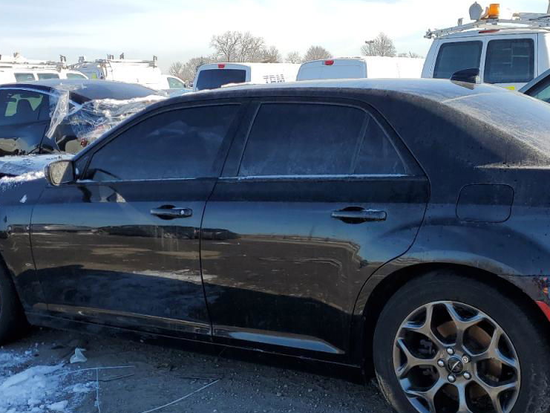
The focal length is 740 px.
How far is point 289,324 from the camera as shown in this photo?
355 centimetres

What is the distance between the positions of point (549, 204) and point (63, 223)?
109 inches

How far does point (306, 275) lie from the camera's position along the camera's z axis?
3.45m

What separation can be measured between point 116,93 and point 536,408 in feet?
26.4

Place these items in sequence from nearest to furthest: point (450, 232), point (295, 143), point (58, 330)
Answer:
point (450, 232) → point (295, 143) → point (58, 330)

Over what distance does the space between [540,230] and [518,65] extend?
7.24 m

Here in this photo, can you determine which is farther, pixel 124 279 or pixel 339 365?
pixel 124 279

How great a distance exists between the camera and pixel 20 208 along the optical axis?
4635mm

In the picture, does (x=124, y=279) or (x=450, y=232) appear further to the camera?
(x=124, y=279)

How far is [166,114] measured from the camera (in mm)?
4192

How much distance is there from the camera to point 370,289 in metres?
3.25

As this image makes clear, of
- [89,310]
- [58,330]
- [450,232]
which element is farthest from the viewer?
[58,330]

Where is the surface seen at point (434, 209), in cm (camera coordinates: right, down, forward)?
(68, 1, 310)

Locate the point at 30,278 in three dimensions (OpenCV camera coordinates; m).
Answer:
(-1.47, 0.44, 4.61)

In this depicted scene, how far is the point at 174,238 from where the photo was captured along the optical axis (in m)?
3.89

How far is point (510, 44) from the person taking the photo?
31.2ft

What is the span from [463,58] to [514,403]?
7.53 meters

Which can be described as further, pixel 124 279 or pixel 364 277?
pixel 124 279

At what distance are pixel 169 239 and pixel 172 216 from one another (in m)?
0.12

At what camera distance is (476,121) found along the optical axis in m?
3.24

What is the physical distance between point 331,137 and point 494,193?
895 millimetres

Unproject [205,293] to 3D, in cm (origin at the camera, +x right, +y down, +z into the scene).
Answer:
(-35, 44, 382)

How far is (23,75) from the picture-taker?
65.4ft
